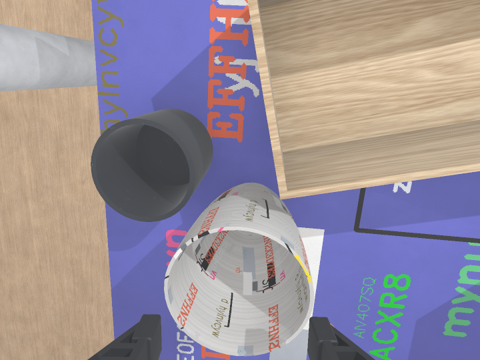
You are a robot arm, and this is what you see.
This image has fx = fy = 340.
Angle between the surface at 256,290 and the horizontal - 84°
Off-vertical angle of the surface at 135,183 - 0°
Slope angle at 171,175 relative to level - 0°
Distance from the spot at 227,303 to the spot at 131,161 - 0.114 m
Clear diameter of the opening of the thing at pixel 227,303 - 0.064 m
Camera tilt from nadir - 18°
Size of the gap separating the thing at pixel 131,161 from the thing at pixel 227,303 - 0.010 m
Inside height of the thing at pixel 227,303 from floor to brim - 0.100 m
